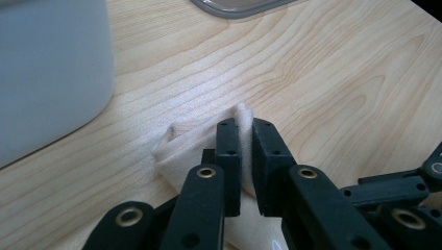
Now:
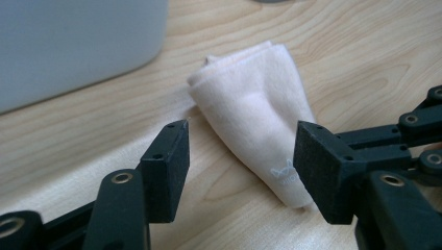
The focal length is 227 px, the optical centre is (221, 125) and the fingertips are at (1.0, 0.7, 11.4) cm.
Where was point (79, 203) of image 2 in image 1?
out of view
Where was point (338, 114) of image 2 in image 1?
[320, 145]
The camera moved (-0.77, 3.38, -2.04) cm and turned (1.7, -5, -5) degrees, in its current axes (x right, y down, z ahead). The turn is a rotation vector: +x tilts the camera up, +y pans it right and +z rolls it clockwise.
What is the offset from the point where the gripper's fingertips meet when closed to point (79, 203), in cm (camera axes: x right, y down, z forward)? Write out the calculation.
Match in image 1: out of view, so can't triangulate
Estimated depth ≈ 10.2 cm
Right of the camera = (x − centre x) × depth ÷ focal length = (79 − 221) × 10.2 ÷ 227 = -6.4 cm
Down from the camera = (y − centre y) × depth ÷ focal length = (203 − 125) × 10.2 ÷ 227 = 3.5 cm
From the fingertips = (right, down, depth) − fingertips = (-6.4, 3.5, 10.2) − (1.0, 0.7, 11.4) = (-7.4, 2.8, -1.2) cm
Between the fingers? no
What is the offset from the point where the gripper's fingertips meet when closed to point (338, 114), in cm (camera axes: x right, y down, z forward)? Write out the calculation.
Match in image 1: (320, 145)
Lens distortion: small
Corrected for the turn = (320, 145) rotated by (-1.7, 5, 5) degrees = (342, 163)
Disparity in y = 163 − 114 = 49 px
Pixels from centre = 163 − 125 = 38 px
Depth = (focal length × move down − pixels from centre × move ahead) ÷ disparity = (227 × 3.38 − 38 × (-2.04)) ÷ 49 = (767.26 − (-77.52)) ÷ 49 = 844.78 ÷ 49 = 17.2 cm
Right of the camera = (x − centre x) × depth ÷ focal length = (338 − 221) × 17.2 ÷ 227 = 8.9 cm
Down from the camera = (y − centre y) × depth ÷ focal length = (114 − 125) × 17.2 ÷ 227 = -0.8 cm
From the fingertips = (right, down, depth) − fingertips = (8.9, -0.8, 17.2) − (1.0, 0.7, 11.4) = (7.9, -1.5, 5.8) cm
Between the fingers? no
